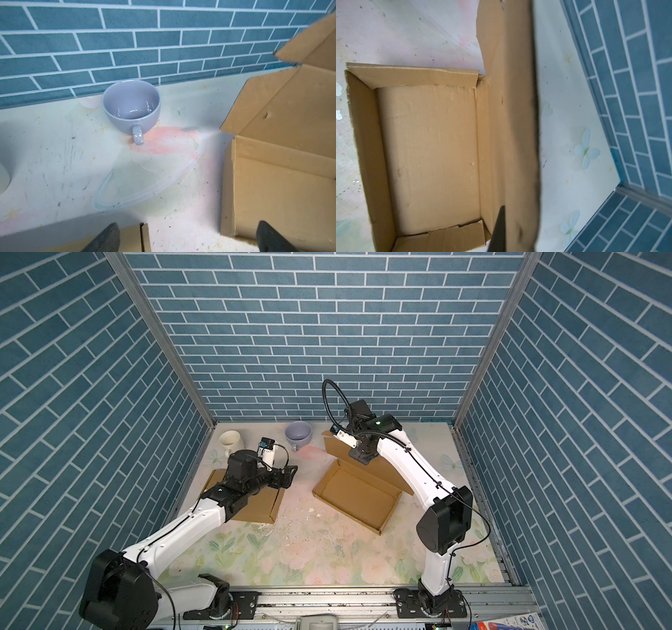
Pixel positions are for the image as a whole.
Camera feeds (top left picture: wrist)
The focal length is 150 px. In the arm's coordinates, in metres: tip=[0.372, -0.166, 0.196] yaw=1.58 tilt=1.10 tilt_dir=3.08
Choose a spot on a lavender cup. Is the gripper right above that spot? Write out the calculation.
Lavender cup: pixel (131, 106)
Where the gripper would land: (169, 246)
Gap right in the picture ~ -0.113 m
Gap up in the picture ~ 0.273 m
Picture right, in the arm's axes = (cos(yaw), sin(yaw)) = (cos(1.58), sin(1.58)) = (-0.009, 1.000)
Picture up, in the arm's axes = (-sin(yaw), cos(yaw)) = (-1.000, -0.009)
Move = gap right * picture right + gap up * picture up = -0.113 * (-0.009, 1.000) + 0.273 * (-1.000, -0.009) = (-0.272, -0.115) m
New position = tip + move = (0.372, -0.166) + (-0.272, -0.115) = (0.100, -0.281) m
Length of the move = sqrt((-0.272)**2 + (-0.115)**2) = 0.295 m
Lined up (within 0.02 m)? 0.295 >= 0.02, so no
